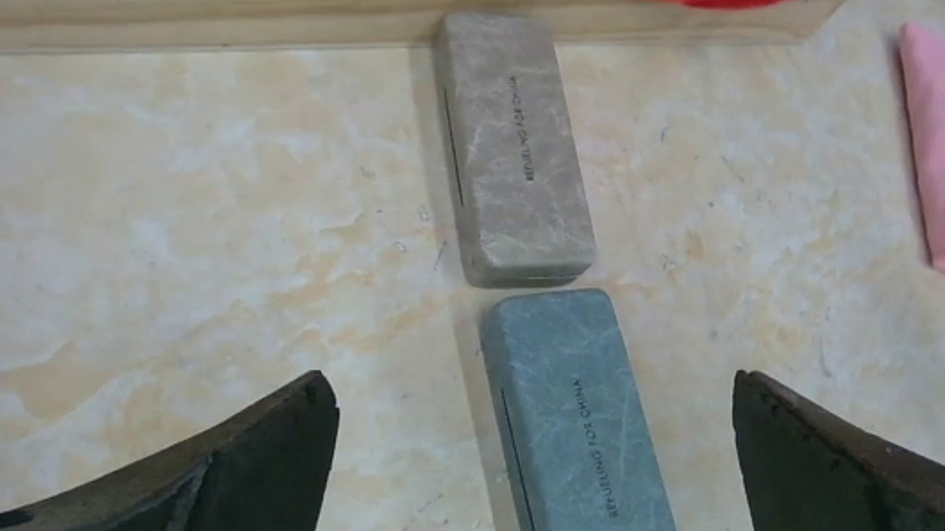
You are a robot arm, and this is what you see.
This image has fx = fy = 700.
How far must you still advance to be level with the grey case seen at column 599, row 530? 0.044 m
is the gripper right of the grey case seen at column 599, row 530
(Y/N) N
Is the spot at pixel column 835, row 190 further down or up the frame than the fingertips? up
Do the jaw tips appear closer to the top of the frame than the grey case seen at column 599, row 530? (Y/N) Y
